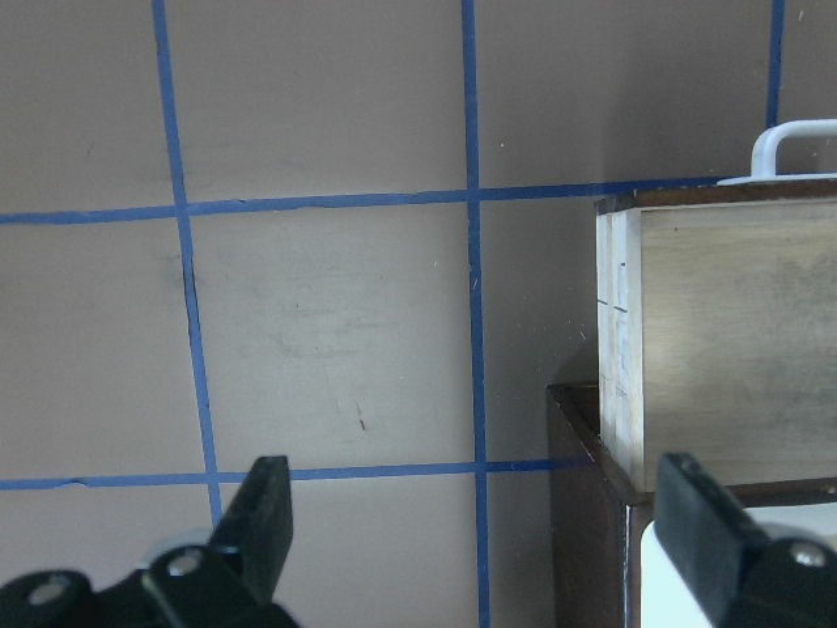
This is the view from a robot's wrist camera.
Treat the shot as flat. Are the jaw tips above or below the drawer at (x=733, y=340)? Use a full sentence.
In the shot, the jaw tips are below the drawer at (x=733, y=340).
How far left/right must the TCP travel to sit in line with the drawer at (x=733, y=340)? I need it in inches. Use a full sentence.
Measured sideways from the fingers, the position of the drawer at (x=733, y=340) is 6.9in to the right.
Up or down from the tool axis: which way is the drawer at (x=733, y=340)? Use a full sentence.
In the gripper's frame, pointing straight at the drawer at (x=733, y=340) requires the gripper to move down.
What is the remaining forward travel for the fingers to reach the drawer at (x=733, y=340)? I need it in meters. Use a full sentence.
The remaining forward travel before the fingers are even with the drawer at (x=733, y=340) is 0.232m.
